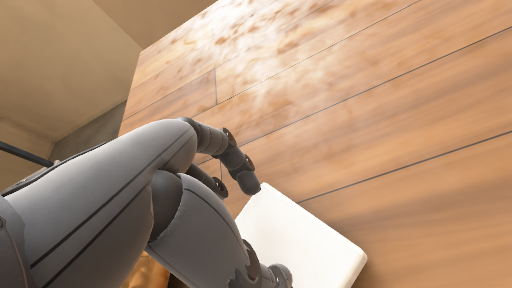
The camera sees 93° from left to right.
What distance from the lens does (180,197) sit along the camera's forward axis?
0.085 meters

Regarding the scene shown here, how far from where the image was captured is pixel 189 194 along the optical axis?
0.085 metres

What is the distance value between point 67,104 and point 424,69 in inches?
115.86

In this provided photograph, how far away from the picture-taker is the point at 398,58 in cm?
25.1

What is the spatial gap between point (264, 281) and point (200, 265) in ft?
0.135

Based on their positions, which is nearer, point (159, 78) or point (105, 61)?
point (159, 78)

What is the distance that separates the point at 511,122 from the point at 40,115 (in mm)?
3255

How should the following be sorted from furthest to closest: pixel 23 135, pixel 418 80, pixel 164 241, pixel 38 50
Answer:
1. pixel 23 135
2. pixel 38 50
3. pixel 418 80
4. pixel 164 241

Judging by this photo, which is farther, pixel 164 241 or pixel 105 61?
pixel 105 61

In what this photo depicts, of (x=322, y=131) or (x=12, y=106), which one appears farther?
(x=12, y=106)

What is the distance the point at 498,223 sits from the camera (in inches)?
6.11

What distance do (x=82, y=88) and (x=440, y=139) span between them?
275.5cm

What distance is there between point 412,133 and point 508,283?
0.367ft

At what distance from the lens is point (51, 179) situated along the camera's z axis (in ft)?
0.209

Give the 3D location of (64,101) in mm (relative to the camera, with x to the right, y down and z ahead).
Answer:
(-1833, -407, 2347)

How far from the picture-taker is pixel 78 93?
7.542 feet

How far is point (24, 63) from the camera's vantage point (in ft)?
6.582

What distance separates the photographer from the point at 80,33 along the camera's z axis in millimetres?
1883

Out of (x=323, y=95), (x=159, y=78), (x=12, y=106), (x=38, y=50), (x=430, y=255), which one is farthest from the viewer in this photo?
(x=12, y=106)

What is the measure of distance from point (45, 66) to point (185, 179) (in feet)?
8.860

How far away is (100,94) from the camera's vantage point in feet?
7.679

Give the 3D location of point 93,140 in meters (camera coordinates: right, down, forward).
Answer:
(-1.538, -0.033, 2.321)

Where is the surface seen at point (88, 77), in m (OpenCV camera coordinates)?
(-1.492, -0.592, 2.184)
